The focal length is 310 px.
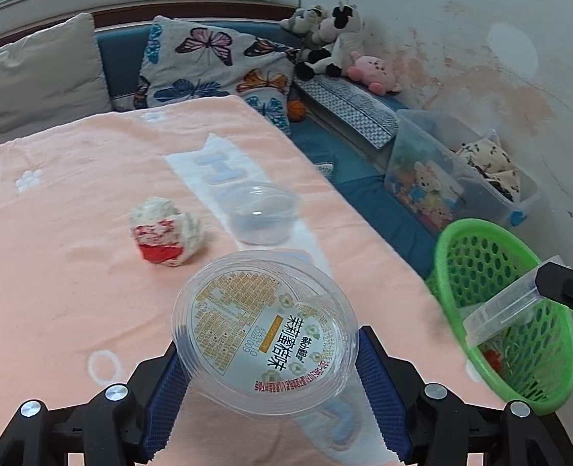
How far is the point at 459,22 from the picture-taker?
768mm

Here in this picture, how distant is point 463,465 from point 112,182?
0.365 meters

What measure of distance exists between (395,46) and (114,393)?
134.6 centimetres

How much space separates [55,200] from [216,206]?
18.4 centimetres

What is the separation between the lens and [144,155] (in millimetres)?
350

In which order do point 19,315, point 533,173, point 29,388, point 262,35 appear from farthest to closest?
point 262,35, point 533,173, point 19,315, point 29,388

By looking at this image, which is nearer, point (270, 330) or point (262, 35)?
point (270, 330)

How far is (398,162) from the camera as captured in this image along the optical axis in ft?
2.867

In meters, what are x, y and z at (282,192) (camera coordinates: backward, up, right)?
(-0.341, 0.044, -0.004)

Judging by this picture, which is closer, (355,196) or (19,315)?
(19,315)

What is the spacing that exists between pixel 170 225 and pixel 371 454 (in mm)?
216

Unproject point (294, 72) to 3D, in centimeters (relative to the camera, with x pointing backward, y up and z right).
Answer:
(-120.5, 68.1, 4.0)

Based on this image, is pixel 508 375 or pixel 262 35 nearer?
pixel 508 375

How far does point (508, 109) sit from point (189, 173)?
0.966 meters

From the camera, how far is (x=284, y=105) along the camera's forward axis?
1128 mm

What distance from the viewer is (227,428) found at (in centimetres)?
16.5

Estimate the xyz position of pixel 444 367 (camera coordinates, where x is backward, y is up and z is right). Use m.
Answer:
(-0.221, -0.110, 0.134)

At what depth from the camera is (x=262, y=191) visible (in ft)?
1.107

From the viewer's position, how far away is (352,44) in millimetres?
1088

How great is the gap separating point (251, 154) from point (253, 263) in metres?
0.285

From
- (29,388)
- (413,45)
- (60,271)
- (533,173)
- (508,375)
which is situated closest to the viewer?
(29,388)

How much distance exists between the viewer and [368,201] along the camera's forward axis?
88.1cm

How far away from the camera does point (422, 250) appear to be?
2.540 ft
